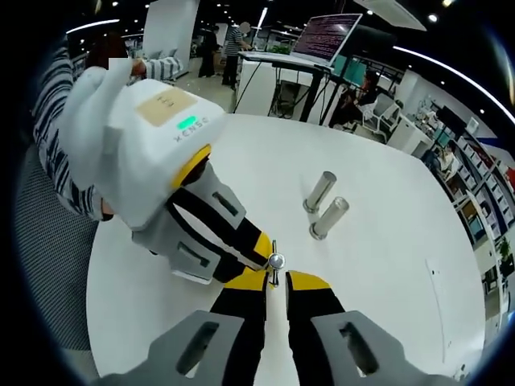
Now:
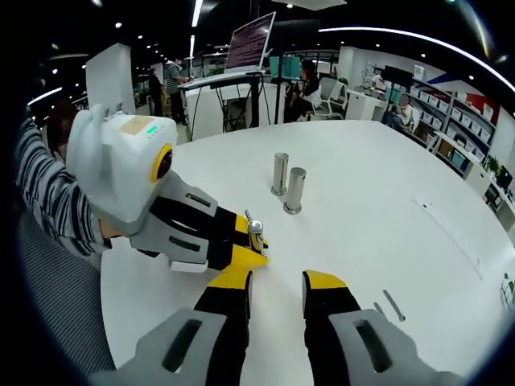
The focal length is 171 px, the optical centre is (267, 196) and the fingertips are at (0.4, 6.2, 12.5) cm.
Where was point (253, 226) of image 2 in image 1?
[274, 260]
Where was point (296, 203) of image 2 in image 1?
[324, 230]
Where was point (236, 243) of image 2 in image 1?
[250, 266]
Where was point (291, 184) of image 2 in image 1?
[329, 213]
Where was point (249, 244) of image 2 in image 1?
[263, 268]
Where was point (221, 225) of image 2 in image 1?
[241, 239]
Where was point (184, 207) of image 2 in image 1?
[207, 208]
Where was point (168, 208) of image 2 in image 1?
[187, 206]
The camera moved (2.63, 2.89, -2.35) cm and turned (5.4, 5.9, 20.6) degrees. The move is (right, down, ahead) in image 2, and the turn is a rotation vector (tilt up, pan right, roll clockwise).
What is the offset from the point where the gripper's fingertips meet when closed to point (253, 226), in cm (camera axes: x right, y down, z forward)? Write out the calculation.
In image 1: (274, 260)
Lens distortion: small
With the camera's turn undone = (274, 260) rotated by (-5.4, -5.9, -20.6) degrees = (282, 275)
Shift in y = 275 − 226 = 49 px
Pixels from centre = 275 − 196 = 79 px
Depth = (focal length × move down − pixels from centre × move ahead) / shift = (171 × 2.89 − 79 × (-2.35)) / 49 = (494.19 − (-185.65)) / 49 = 679.84 / 49 = 13.9 cm
Right of the camera = (x − centre x) × depth / focal length = (253 − 267) × 13.9 / 171 = -1.1 cm
Down from the camera = (y − centre y) × depth / focal length = (226 − 196) × 13.9 / 171 = 2.4 cm
From the fingertips = (right, down, depth) − fingertips = (-1.1, 2.4, 13.9) − (0.4, 6.2, 12.5) = (-1.5, -3.8, 1.4) cm
If I closed now, would that point be between the fingertips? no
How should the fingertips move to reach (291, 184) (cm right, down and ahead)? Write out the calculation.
In image 1: (329, 213)
Lens distortion: small
With the camera's turn undone = (329, 213) rotated by (-5.4, -5.9, -20.6) degrees = (315, 209)
Shift in y = 209 − 184 = 25 px
Pixels from centre = 209 − 196 = 13 px
Depth = (focal length × move down − pixels from centre × move ahead) / shift = (171 × 2.89 − 13 × (-2.35)) / 25 = (494.19 − (-30.55)) / 25 = 524.74 / 25 = 21.0 cm
Right of the camera = (x − centre x) × depth / focal length = (291 − 267) × 21.0 / 171 = 2.9 cm
Down from the camera = (y − centre y) × depth / focal length = (184 − 196) × 21.0 / 171 = -1.5 cm
From the fingertips = (right, down, depth) − fingertips = (2.9, -1.5, 21.0) − (0.4, 6.2, 12.5) = (2.5, -7.7, 8.5) cm
If I closed now, would that point be between the fingertips? no
